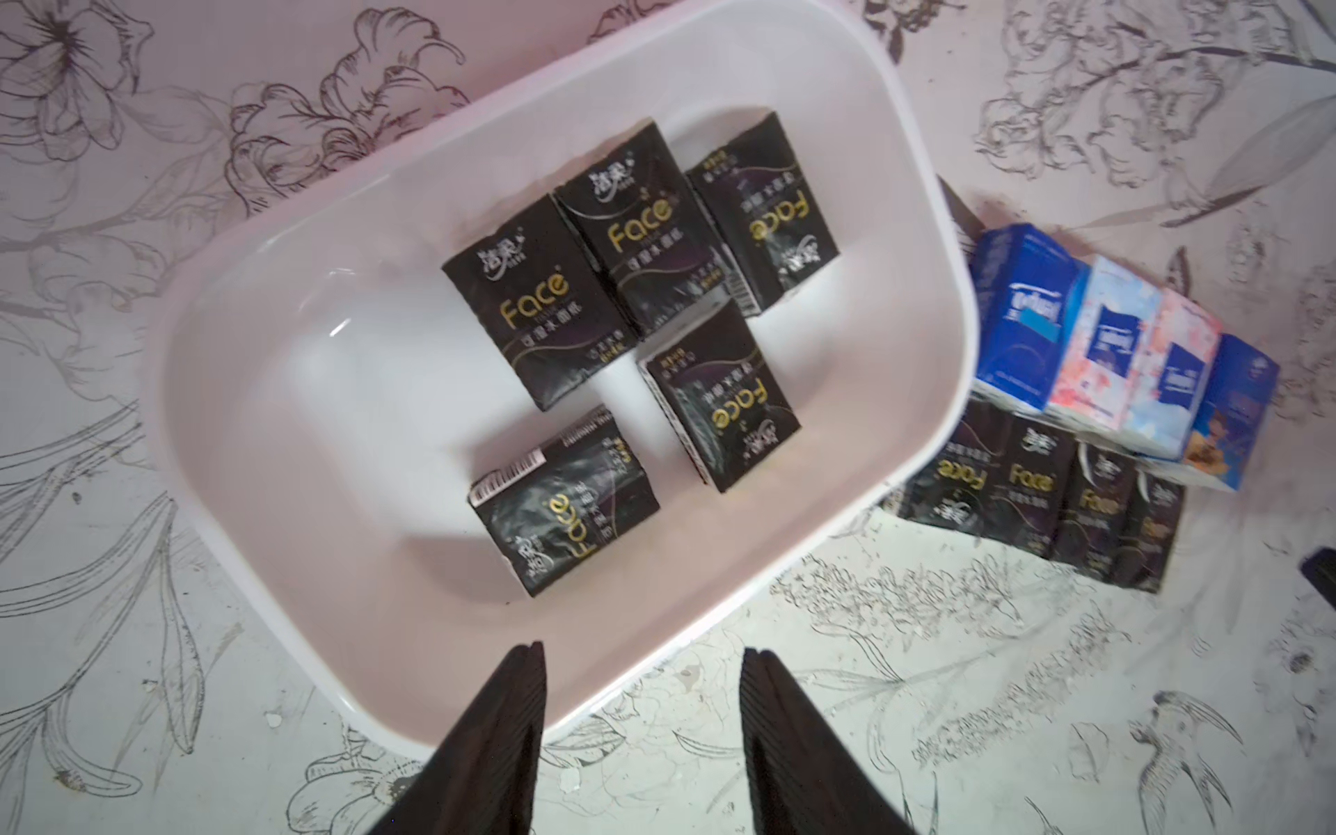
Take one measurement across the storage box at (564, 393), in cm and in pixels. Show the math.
Actual size ≈ 24.2 cm
Endpoints: (226, 572), (940, 195)
Size in pixels = √((940 - 226)² + (572 - 195)²) = 807 px
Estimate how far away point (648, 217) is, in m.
0.179
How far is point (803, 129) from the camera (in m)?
0.204
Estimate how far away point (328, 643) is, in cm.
13.7
